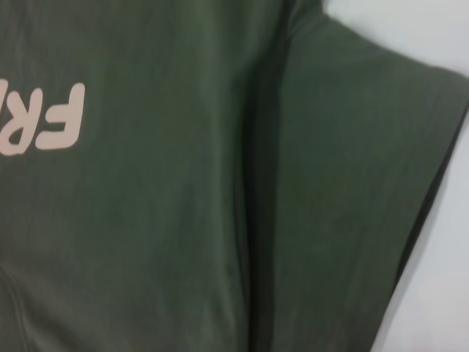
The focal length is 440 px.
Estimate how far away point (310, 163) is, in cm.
23.8
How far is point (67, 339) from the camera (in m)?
0.267
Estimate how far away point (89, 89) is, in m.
0.306
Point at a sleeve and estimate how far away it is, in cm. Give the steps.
Location: (355, 126)
Opposite edges: (247, 161), (412, 228)
Size in pixels = sqrt((412 - 247)**2 + (228 - 161)**2) = 178 px
Real size ~ 9.2 cm
Distance from the camera = focal length * real size / size in pixels = 440 * 9.2 / 178 = 22.7 cm
